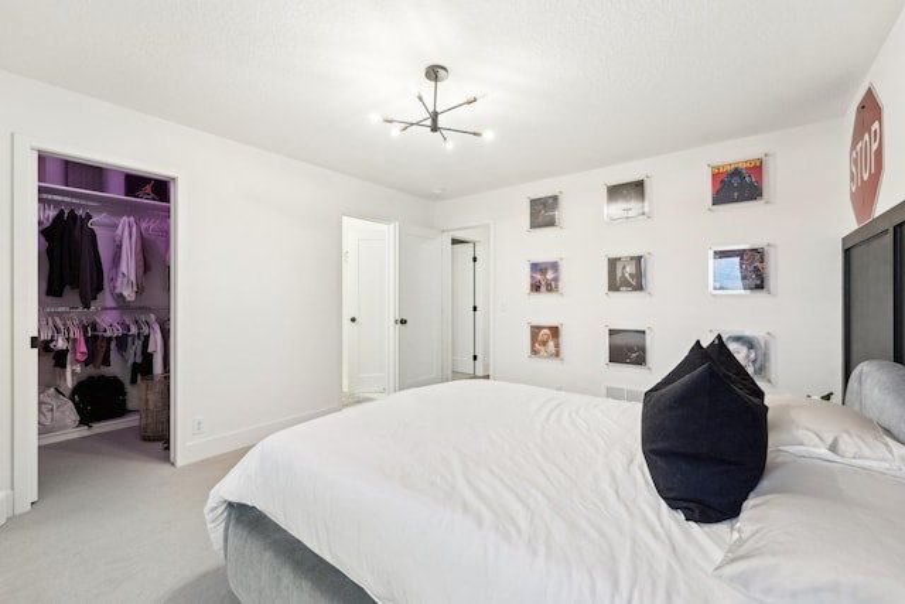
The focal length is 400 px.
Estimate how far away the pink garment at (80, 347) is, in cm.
362.7
